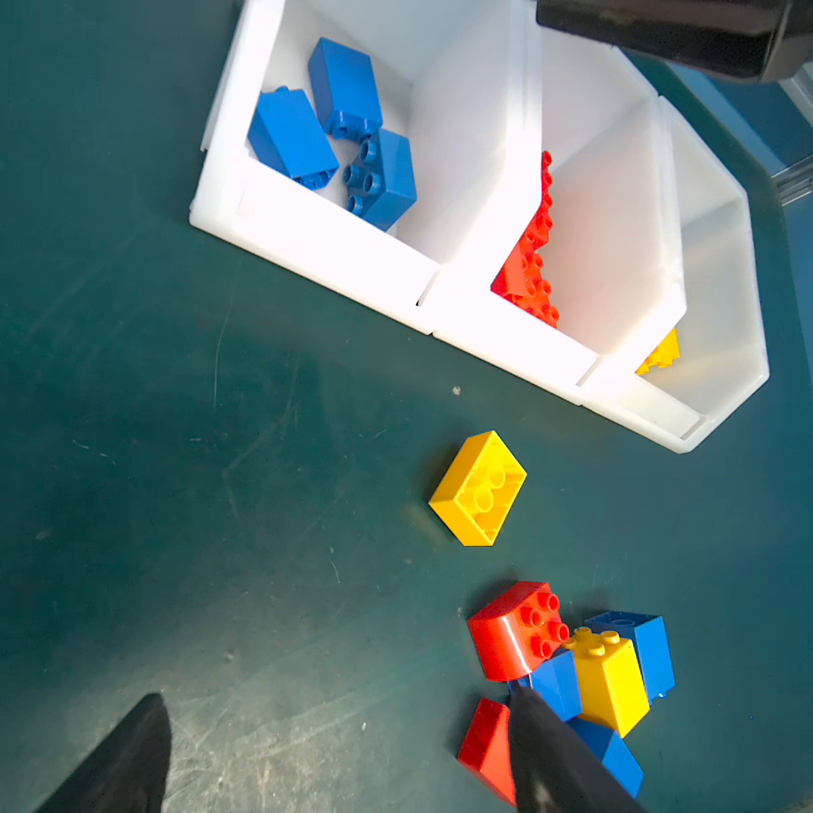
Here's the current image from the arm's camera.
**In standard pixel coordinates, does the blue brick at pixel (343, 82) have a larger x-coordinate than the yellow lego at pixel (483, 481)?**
No

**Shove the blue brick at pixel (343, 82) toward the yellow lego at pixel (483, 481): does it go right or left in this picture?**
Right

